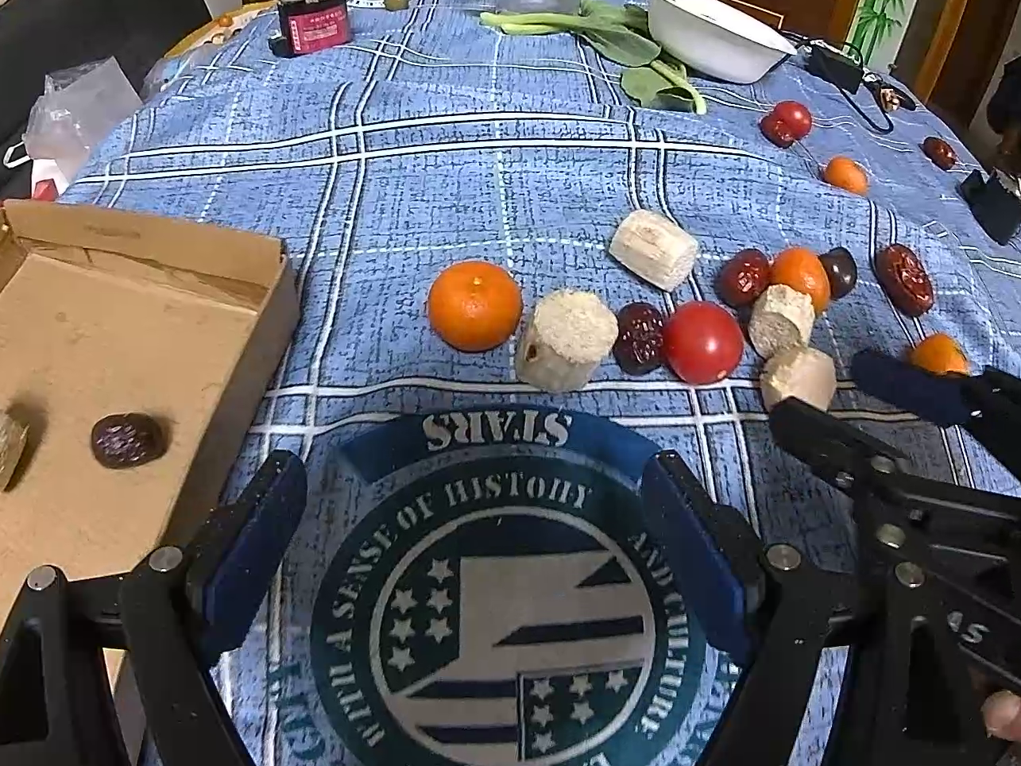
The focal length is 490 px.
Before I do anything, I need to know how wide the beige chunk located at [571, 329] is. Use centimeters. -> 2.8
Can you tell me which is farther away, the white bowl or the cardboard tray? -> white bowl
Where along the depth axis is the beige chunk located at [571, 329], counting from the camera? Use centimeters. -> 15.9
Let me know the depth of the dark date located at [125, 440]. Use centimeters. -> 12.7
